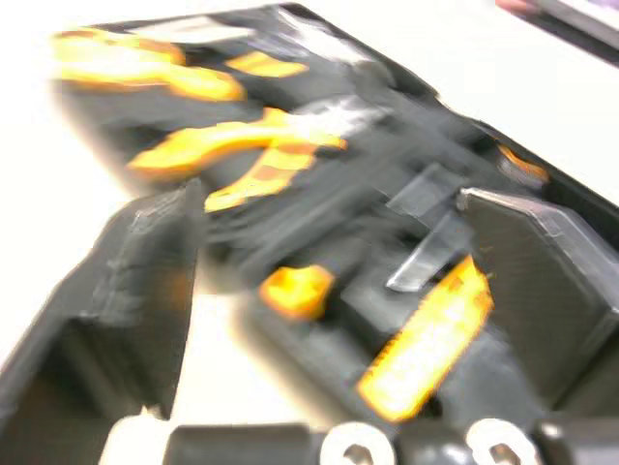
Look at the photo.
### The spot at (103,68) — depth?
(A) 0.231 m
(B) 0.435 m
(A) 0.231 m

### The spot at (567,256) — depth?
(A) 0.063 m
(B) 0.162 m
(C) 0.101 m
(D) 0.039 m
(A) 0.063 m

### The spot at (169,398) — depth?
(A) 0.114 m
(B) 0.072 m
(B) 0.072 m

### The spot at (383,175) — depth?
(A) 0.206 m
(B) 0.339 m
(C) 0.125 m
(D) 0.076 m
(A) 0.206 m

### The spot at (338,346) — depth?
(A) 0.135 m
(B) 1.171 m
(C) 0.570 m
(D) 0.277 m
(A) 0.135 m

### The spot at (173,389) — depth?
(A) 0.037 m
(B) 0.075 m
(B) 0.075 m

